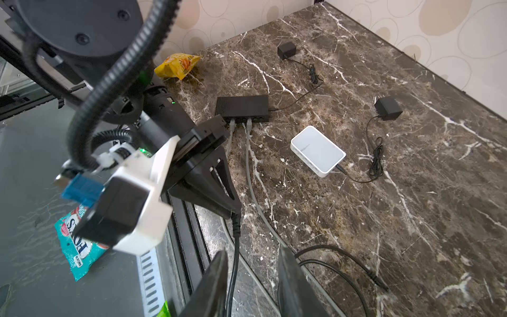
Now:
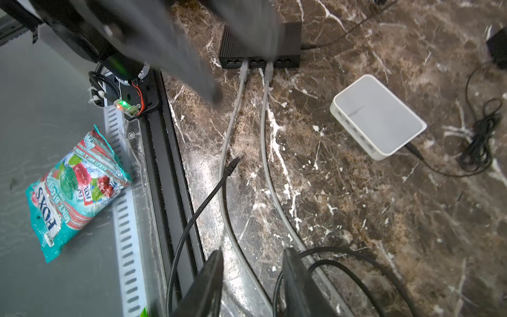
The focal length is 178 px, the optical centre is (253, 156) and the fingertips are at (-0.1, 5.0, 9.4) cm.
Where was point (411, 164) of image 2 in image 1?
[342, 178]
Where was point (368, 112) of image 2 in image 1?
[312, 148]
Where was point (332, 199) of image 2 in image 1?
[297, 205]
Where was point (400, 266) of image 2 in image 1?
[342, 243]
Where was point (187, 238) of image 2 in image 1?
[195, 246]
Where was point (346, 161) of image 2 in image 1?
[303, 179]
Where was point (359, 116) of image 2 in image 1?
[307, 150]
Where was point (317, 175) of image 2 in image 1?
[285, 190]
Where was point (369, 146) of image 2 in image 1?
[315, 168]
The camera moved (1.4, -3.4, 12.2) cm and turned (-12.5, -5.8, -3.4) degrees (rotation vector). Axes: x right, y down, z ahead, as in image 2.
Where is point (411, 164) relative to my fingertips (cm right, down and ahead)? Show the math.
In image 1: (342, 178)
Lens distortion: small
With the camera's turn undone = (342, 178) rotated by (12.5, 5.8, 3.4) degrees = (365, 145)
Disparity in x = 365 − 411 = -46 px
Pixels from centre = 365 − 253 = 112 px
Depth = (focal length × move right − pixels from centre × move ahead) / disparity = (178 × 1.4 − 112 × 12.2) / (-46) = (249.2 − 1366.4) / (-46) = -1117.2 / (-46) = 24.3 cm
Right of the camera = (x − centre x) × depth / focal length = (411 − 253) × 24.3 / 178 = 21.6 cm
Down from the camera = (y − centre y) × depth / focal length = (164 − 156) × 24.3 / 178 = 1.1 cm
Offset = (right, down, depth) − fingertips = (21.6, 1.1, 24.3) − (-0.1, 5.0, 9.4) = (21.7, -3.9, 14.9) cm
Is that point where the fingertips would close? no
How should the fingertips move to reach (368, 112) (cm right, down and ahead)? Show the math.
In image 1: (312, 148)
Lens distortion: small
With the camera's turn undone = (312, 148) rotated by (12.5, 5.8, 3.4) degrees = (337, 111)
Disparity in x = 337 − 368 = -31 px
Pixels from centre = 337 − 253 = 84 px
Depth = (focal length × move right − pixels from centre × move ahead) / disparity = (178 × 1.4 − 84 × 12.2) / (-31) = (249.2 − 1024.8) / (-31) = -775.6 / (-31) = 25.0 cm
Right of the camera ≈ 16.2 cm
Down from the camera ≈ -5.7 cm
Offset = (right, down, depth) − fingertips = (16.2, -5.7, 25.0) − (-0.1, 5.0, 9.4) = (16.3, -10.7, 15.6) cm
Is that point where the fingertips would close? no
